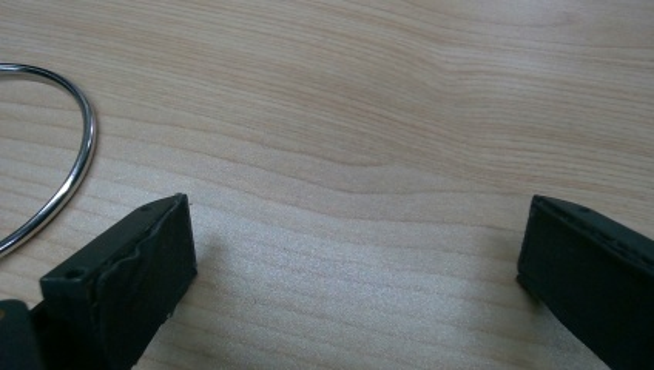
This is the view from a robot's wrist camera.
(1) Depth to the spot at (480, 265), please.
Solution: Approximately 3.9 inches
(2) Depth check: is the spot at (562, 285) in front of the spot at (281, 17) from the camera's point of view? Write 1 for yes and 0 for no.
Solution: 1
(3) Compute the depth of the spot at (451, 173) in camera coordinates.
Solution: Approximately 4.4 inches
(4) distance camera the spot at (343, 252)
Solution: Approximately 3.9 inches
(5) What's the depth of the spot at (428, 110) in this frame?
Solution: Approximately 4.9 inches
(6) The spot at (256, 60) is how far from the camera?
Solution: Approximately 5.3 inches
